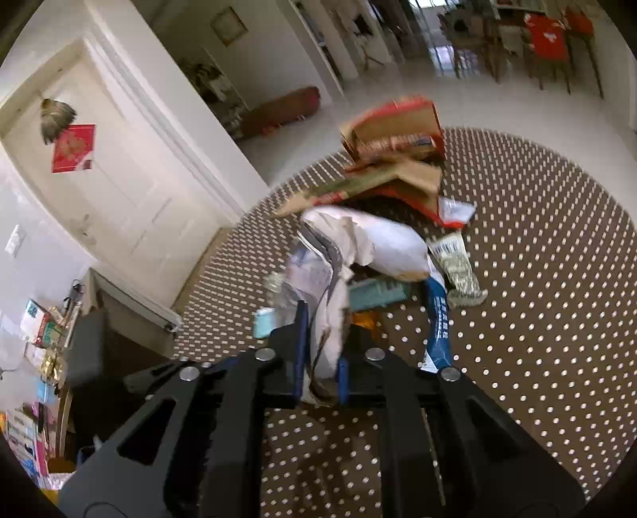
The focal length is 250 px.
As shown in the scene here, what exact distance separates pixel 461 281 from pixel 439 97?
2380 mm

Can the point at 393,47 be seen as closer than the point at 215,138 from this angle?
No

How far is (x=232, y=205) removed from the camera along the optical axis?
1743 mm

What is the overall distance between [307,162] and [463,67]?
2.40 m

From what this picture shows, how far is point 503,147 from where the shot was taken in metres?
0.21

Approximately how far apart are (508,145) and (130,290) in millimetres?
1749

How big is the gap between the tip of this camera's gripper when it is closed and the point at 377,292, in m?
0.07

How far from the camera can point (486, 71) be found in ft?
5.90

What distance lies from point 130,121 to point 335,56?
327.0cm

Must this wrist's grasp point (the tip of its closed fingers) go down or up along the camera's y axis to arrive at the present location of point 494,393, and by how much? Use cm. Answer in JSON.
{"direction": "down", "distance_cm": 5.6}

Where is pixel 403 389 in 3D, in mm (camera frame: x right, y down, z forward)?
(26, 45, 64)

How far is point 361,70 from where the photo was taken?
3.24 meters

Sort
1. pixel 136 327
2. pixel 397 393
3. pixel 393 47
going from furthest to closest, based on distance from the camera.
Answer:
pixel 393 47
pixel 136 327
pixel 397 393

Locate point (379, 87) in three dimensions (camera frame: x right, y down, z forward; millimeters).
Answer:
(736, -1952, 2515)

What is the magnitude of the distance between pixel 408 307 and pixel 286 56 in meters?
3.23

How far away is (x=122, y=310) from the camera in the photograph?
1100mm

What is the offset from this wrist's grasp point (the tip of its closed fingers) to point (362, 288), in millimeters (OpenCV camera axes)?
(33, -3, 61)

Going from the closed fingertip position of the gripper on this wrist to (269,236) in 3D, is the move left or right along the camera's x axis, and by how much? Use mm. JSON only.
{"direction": "left", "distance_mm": 64}

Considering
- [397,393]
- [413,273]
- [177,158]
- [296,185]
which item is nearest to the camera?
[397,393]

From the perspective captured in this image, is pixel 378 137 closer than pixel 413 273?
No

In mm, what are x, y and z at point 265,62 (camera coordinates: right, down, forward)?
(-696, -2359, 2452)

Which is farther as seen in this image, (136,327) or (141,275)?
(141,275)

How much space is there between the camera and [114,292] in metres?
1.07

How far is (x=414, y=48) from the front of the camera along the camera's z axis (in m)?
2.98

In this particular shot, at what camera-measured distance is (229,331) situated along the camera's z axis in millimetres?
237

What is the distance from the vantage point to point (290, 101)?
8.727 feet

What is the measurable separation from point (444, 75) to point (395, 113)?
297.1 centimetres
